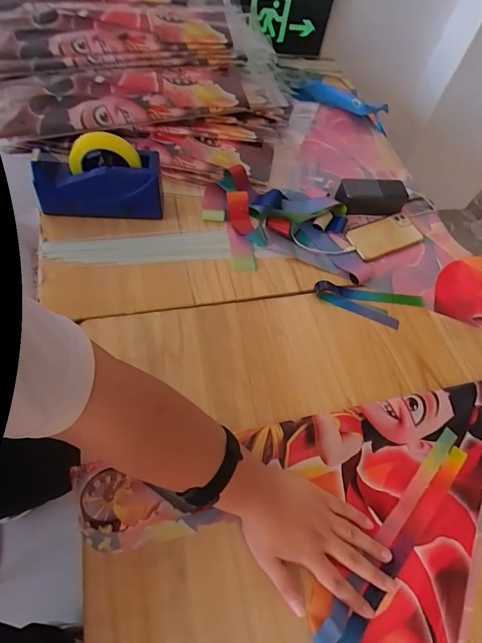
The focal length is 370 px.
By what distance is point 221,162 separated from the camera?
2.413 ft

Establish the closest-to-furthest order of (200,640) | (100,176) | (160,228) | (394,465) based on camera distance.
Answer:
(200,640) < (394,465) < (100,176) < (160,228)

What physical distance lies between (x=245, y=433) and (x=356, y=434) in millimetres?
156

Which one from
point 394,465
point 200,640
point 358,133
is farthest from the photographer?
point 358,133

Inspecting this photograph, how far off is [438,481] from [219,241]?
499 mm

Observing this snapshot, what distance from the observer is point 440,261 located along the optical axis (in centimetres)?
70.9

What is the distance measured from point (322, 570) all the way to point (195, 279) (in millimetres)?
437

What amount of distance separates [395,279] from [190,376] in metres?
0.415

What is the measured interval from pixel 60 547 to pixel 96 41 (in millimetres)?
1043

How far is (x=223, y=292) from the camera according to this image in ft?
2.021

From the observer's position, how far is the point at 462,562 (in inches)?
17.80

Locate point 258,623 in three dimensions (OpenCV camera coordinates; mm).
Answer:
(19, 327, 406)

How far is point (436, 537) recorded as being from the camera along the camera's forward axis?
467mm

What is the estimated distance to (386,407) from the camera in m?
0.536

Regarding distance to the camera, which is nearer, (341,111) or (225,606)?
(225,606)

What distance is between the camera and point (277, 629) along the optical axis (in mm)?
406

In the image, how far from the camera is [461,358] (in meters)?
0.598

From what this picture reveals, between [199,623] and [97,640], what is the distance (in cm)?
10.3

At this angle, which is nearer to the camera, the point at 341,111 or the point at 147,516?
the point at 147,516

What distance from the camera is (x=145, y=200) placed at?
2.075 feet

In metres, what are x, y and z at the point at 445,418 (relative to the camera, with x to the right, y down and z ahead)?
(0.298, 0.141, 0.546)

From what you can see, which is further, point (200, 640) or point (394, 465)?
point (394, 465)

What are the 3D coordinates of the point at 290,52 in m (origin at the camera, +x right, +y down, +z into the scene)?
(0.129, -0.700, 0.975)
